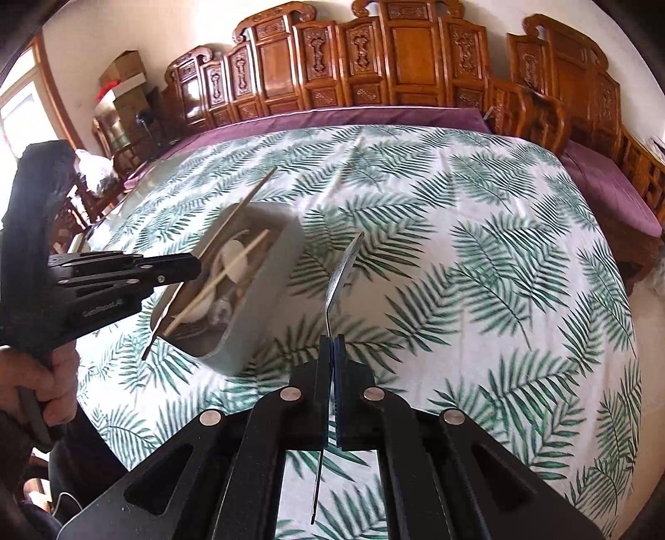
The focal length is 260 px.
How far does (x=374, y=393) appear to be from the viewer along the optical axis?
7.9 cm

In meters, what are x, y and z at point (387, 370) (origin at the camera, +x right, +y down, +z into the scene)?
(0.050, 0.081, 0.216)

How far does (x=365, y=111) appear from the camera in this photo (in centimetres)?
91.5

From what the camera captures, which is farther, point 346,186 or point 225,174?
point 225,174

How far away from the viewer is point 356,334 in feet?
0.80

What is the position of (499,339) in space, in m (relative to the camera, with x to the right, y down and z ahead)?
(0.165, 0.057, 0.206)

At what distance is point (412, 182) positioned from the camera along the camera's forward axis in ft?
1.21

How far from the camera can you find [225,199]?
450mm

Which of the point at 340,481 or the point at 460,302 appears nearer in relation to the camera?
the point at 340,481

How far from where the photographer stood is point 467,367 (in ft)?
0.66

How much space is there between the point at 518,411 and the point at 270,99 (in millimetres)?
1551

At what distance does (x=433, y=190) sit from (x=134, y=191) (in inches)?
37.66

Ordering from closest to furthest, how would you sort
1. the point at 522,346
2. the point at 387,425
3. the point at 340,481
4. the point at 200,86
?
the point at 387,425 < the point at 340,481 < the point at 522,346 < the point at 200,86

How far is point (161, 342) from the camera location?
0.908 ft

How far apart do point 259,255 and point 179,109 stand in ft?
6.02

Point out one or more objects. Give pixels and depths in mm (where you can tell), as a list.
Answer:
- bin [265,299]: 255 mm
- metal spoon [343,266]

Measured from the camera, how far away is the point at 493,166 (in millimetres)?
374

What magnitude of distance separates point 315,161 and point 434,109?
808mm
